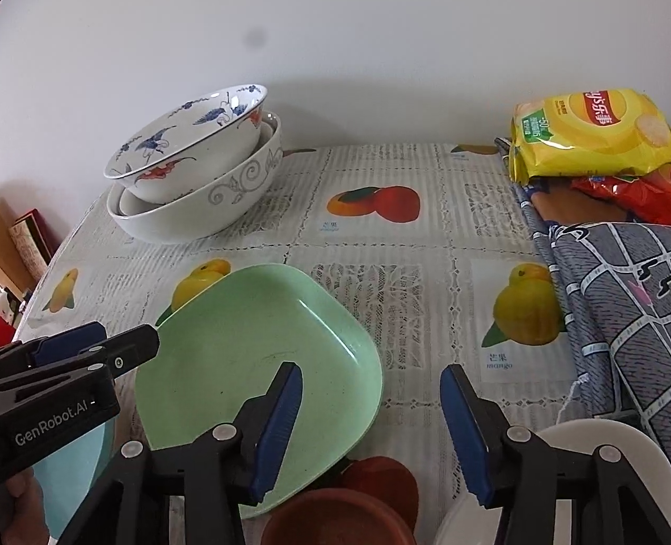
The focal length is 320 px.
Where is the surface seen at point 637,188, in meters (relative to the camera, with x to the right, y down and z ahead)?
(0.280, -0.087, 0.199)

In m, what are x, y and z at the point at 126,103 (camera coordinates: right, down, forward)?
(-0.314, -0.249, 0.357)

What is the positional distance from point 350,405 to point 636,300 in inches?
7.13

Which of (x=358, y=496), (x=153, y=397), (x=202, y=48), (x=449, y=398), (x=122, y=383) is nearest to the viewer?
(x=449, y=398)

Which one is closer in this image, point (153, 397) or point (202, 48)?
point (153, 397)

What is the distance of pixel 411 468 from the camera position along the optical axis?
5.78 inches

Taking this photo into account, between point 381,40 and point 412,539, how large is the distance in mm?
415

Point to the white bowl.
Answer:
[646,461]

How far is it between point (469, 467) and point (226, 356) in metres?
0.179

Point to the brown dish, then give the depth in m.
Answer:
(338, 541), 0.112 m

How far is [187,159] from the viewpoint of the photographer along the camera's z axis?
0.226 metres

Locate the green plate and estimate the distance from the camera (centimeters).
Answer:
(253, 351), 21.0 centimeters

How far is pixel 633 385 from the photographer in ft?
0.339

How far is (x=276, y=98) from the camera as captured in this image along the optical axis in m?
0.352

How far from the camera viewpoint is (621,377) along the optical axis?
0.116m

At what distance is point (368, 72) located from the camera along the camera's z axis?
317 millimetres

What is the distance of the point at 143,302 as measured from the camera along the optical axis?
0.258m

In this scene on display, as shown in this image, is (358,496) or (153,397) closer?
(358,496)

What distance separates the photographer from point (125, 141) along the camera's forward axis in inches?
15.81

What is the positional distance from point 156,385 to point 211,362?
44mm
